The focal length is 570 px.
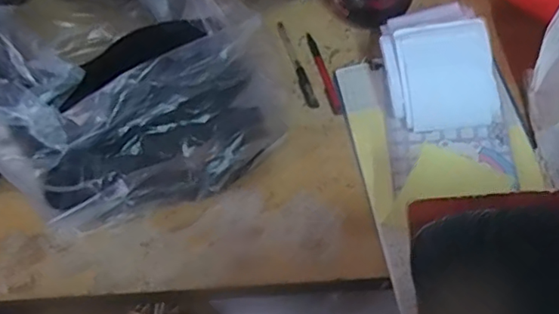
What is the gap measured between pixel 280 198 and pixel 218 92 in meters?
0.141

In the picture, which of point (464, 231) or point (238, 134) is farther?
point (238, 134)

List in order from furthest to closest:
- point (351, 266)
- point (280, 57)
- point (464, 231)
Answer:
1. point (280, 57)
2. point (351, 266)
3. point (464, 231)

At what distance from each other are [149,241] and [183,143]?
120 millimetres

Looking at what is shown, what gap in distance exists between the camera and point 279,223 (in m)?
0.655

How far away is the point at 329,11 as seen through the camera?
0.807 meters

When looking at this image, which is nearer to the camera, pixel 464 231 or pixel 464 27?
pixel 464 231

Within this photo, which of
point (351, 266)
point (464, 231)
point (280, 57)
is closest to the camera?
point (464, 231)

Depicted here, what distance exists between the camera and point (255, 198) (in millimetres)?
676

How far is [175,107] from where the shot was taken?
66.4 centimetres

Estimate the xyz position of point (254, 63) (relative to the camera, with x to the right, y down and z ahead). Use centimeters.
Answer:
(-2.5, -10.6, 66.3)

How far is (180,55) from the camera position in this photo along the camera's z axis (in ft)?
2.082

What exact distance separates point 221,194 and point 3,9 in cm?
31.2

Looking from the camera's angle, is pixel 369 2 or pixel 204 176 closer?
pixel 204 176

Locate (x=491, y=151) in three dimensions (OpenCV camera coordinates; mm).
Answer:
(252, -7, 646)

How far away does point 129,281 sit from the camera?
2.156 ft

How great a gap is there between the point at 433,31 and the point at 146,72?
0.331m

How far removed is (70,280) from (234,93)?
0.902 ft

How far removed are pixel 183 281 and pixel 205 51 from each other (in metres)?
0.252

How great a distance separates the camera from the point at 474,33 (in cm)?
66.1

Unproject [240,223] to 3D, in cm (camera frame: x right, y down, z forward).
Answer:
(-4.2, 7.6, 66.6)

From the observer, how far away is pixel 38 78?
63.7 cm

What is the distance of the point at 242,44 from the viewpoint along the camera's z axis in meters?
0.665
